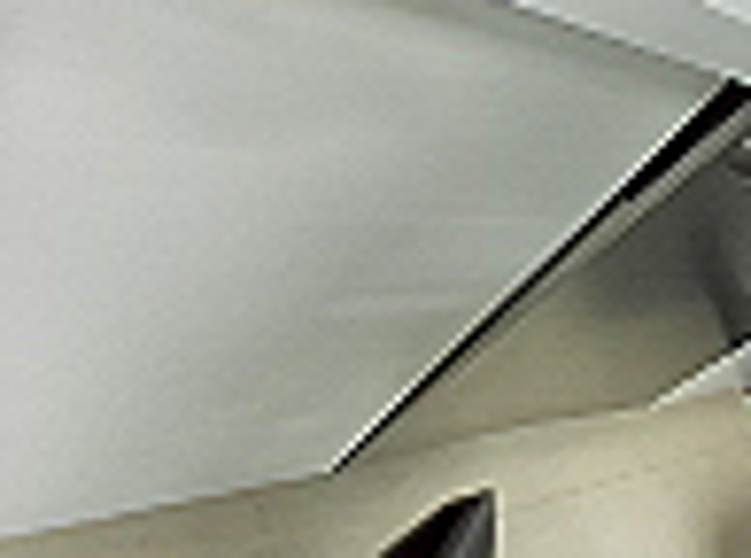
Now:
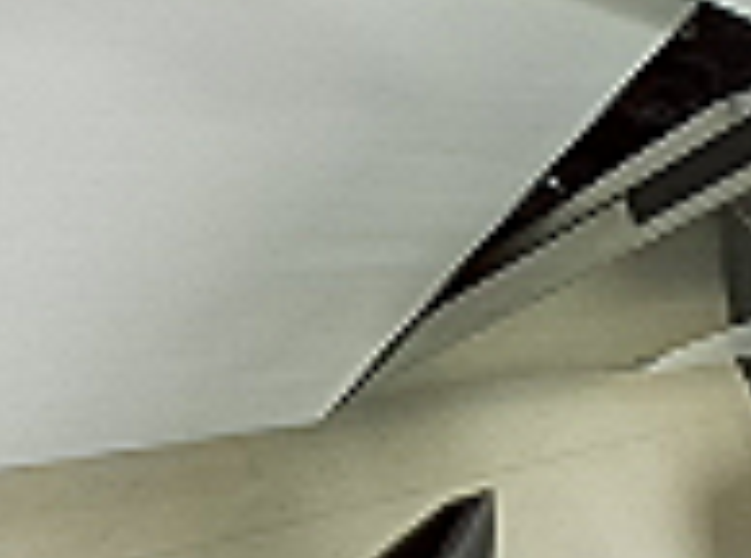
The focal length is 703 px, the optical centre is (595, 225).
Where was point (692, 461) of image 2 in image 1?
[702, 492]
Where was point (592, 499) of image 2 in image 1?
[602, 537]
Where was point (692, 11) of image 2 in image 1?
[722, 88]
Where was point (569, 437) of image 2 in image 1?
[578, 473]
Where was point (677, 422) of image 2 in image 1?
[686, 452]
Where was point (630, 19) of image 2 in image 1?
[660, 100]
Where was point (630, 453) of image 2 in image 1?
[640, 487]
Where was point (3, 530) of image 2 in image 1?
out of view
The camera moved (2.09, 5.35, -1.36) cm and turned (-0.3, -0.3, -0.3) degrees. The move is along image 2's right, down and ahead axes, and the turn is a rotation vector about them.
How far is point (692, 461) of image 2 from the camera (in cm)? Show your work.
Same point in image 1: (702, 492)
Lens distortion: small
With the camera's turn undone = (702, 492) rotated by (0.3, 0.3, 0.3) degrees = (704, 489)
Parallax in y = 489 - 461 = 28 px
Pixels from centre = 489 - 225 = 264 px
Depth = (focal length * move down - pixels from centre * move ahead) / parallax = (703 * 5.35 - 264 * (-1.36)) / 28 = (3761.05 - (-359.04)) / 28 = 4120.09 / 28 = 147.1 cm
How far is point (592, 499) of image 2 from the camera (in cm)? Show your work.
Same point in image 1: (602, 537)
Lens distortion: small
With the camera's turn undone = (602, 537) rotated by (0.3, 0.3, 0.3) degrees = (604, 533)
Parallax in y = 533 - 499 = 34 px
Pixels from centre = 533 - 225 = 308 px
Depth = (focal length * move down - pixels from centre * move ahead) / parallax = (703 * 5.35 - 308 * (-1.36)) / 34 = (3761.05 - (-418.88)) / 34 = 4179.93 / 34 = 122.9 cm
